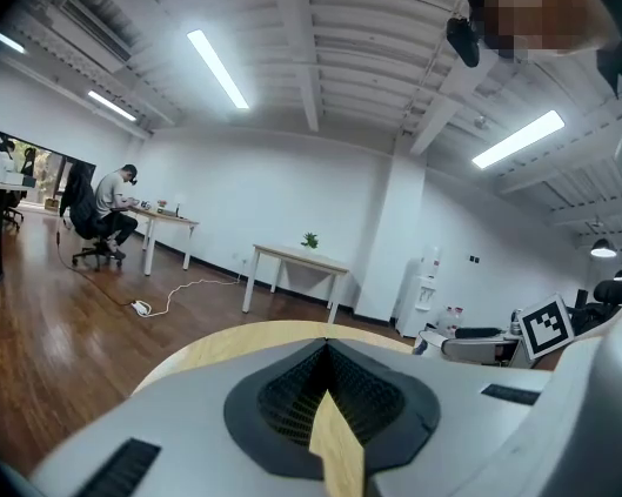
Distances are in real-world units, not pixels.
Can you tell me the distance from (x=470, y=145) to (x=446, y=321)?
277.5 centimetres

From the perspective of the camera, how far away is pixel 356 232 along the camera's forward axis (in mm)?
2660

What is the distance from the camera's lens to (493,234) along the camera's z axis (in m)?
2.233

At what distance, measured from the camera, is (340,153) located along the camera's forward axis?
266.3cm

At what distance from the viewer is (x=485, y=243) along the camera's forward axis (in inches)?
89.29

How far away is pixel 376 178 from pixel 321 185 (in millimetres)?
883

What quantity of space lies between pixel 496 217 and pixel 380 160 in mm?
2399

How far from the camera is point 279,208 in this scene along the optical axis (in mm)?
2843

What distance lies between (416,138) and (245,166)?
2.805 m

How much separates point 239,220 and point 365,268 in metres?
2.217

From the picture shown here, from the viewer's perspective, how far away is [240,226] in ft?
9.705

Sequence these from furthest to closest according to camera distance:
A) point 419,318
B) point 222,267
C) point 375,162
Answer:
1. point 222,267
2. point 375,162
3. point 419,318

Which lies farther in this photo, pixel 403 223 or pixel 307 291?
pixel 307 291

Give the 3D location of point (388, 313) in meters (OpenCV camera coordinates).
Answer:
(1.128, 0.964, 2.401)

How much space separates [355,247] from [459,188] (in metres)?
2.060

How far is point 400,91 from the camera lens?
157.9cm

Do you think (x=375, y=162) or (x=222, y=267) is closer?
(x=375, y=162)

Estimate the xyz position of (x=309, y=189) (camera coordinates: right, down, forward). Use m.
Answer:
(-0.028, -0.931, 2.757)

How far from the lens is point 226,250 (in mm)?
3014

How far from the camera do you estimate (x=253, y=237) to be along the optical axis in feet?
9.597

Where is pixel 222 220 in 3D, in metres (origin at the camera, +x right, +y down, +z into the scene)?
(-1.555, -0.491, 3.012)

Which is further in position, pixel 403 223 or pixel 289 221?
pixel 289 221

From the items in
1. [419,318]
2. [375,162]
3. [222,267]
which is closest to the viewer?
[419,318]
